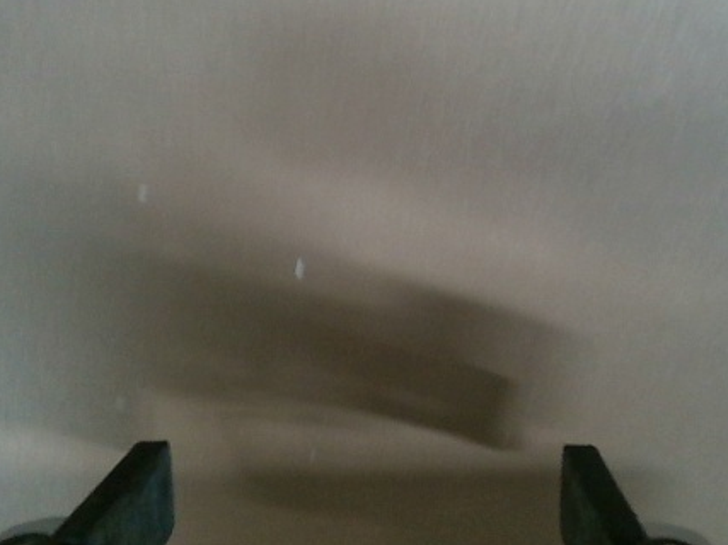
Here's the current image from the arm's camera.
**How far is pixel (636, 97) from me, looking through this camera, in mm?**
121 mm

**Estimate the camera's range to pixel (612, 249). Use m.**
0.137 m

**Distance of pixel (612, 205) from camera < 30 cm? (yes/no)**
yes

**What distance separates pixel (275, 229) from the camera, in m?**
0.138 m

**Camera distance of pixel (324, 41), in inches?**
4.7 in

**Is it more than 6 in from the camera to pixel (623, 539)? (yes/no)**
no

